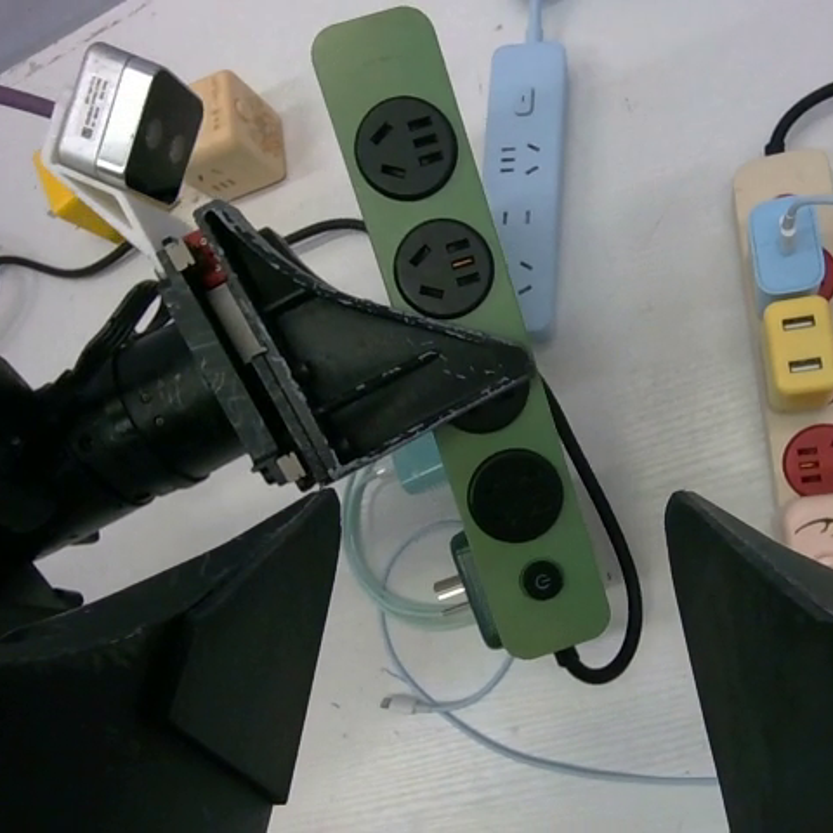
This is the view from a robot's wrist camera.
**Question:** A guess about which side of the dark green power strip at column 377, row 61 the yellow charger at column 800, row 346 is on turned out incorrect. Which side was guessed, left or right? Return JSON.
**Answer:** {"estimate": "left"}

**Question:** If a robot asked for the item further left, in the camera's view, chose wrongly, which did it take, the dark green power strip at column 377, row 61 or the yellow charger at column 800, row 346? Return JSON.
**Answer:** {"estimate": "the yellow charger"}

